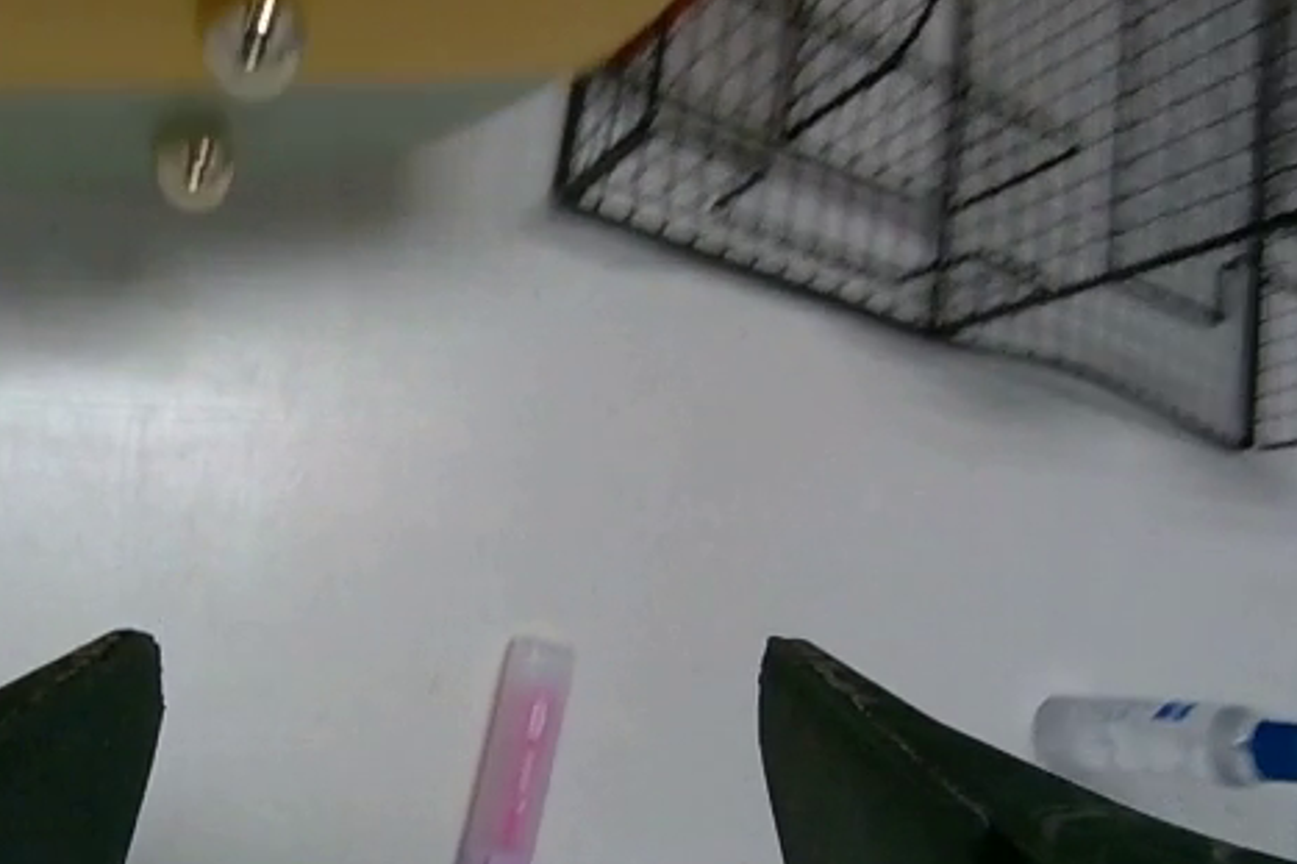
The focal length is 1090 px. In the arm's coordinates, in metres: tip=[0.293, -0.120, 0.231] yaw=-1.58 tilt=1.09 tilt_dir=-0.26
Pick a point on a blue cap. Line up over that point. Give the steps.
Blue cap: at (1295, 751)
Spot straight below the gripper: (192, 680)
Error right in the picture ≈ 0.369 m
Error up in the picture ≈ -0.024 m
Picture right, in the arm's axes = (cos(yaw), sin(yaw)) = (cos(-1.58), sin(-1.58)) = (-0.009, -1.000)
Picture up, in the arm's axes = (-sin(yaw), cos(yaw)) = (1.000, -0.009)
Move = error right × picture right + error up × picture up = 0.369 × (-0.009, -1.000) + (-0.024) × (1.000, -0.009) = (-0.027, -0.369) m
New position = tip + move = (0.293, -0.120) + (-0.027, -0.369) = (0.266, -0.489) m
Length of the move = √((-0.027)² + (-0.369)²) = 0.370 m
Lined up before moving (within 0.02 m)? 0.370 ≥ 0.02, so no
